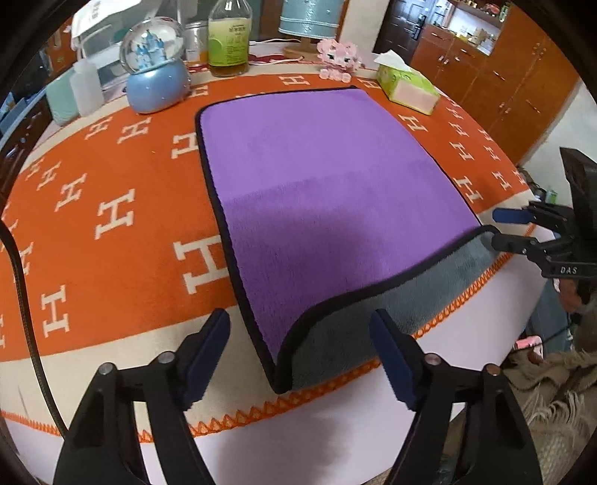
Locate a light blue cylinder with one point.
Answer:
[310, 16]

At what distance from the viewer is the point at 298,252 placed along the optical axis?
0.171m

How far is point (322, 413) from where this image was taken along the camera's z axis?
0.126 m

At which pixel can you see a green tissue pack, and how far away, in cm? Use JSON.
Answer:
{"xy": [406, 88], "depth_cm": 30.7}

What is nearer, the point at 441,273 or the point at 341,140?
the point at 441,273

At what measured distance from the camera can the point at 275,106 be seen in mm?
256

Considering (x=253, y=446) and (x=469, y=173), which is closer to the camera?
(x=253, y=446)

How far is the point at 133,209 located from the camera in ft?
0.561

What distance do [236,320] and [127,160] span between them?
22.4 centimetres

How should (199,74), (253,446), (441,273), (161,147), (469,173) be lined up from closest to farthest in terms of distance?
1. (253,446)
2. (441,273)
3. (161,147)
4. (469,173)
5. (199,74)

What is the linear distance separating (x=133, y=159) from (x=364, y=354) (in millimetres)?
296

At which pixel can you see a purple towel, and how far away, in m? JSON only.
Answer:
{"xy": [321, 178], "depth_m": 0.207}

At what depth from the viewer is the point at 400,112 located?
324 mm

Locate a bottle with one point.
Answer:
(228, 37)

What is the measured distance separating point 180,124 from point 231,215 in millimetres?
171

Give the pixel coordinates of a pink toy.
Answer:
(337, 56)

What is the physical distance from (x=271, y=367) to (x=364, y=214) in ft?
0.478

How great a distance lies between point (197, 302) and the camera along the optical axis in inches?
5.82

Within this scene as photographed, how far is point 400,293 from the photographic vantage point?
0.515 ft

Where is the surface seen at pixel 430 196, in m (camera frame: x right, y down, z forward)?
(0.151, -0.065, 0.225)

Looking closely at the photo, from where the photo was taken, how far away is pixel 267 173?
0.201 meters

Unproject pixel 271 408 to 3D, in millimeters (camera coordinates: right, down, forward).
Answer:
(-17, 101, 124)

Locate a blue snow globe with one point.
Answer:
(156, 74)
